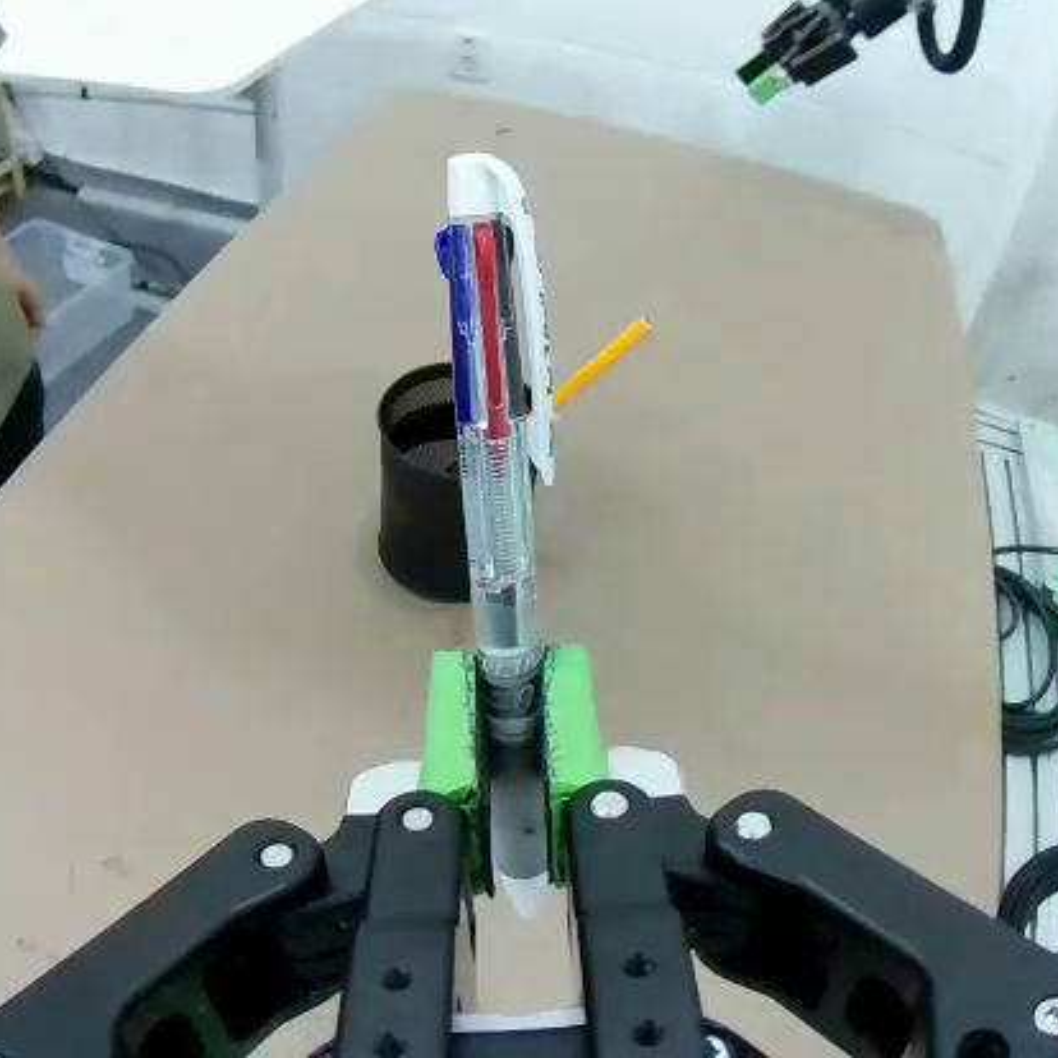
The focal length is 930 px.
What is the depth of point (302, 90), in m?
2.057
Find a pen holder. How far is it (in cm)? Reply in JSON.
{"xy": [420, 502], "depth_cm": 43.9}
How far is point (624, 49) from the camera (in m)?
1.722
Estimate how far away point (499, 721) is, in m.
0.136
